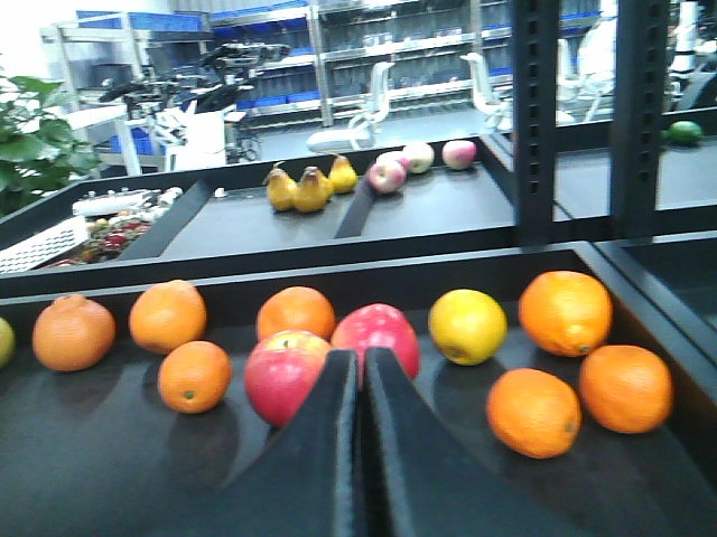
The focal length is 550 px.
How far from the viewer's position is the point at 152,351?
2.395ft

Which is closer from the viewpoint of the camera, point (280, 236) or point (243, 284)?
point (243, 284)

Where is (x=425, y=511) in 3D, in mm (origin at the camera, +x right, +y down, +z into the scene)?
(6, 29, 63)

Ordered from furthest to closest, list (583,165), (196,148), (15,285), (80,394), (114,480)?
(196,148)
(583,165)
(15,285)
(80,394)
(114,480)

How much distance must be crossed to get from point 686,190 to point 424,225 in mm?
515

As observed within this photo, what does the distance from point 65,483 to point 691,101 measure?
99.94 inches

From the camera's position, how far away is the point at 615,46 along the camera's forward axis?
68.7 centimetres

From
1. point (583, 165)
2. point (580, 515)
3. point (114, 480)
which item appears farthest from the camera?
point (583, 165)

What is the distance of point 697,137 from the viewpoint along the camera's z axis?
148.4 centimetres

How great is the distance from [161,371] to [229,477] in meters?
0.151

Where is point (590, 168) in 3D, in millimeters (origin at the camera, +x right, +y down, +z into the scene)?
(521, -196, 1314)

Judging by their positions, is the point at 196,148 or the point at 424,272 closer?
the point at 424,272

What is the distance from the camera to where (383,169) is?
51.64 inches

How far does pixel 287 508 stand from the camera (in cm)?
6.3

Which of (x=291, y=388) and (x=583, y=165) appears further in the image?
(x=583, y=165)

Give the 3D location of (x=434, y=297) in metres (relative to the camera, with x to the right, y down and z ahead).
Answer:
(0.095, 0.063, 0.782)

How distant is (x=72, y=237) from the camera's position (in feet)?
3.954

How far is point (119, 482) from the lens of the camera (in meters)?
0.536

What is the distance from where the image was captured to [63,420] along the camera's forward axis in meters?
0.649

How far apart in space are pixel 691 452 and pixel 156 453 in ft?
1.608

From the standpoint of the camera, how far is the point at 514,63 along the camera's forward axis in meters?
0.670

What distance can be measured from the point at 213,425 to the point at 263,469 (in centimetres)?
55.7

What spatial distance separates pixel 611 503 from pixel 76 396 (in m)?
0.600
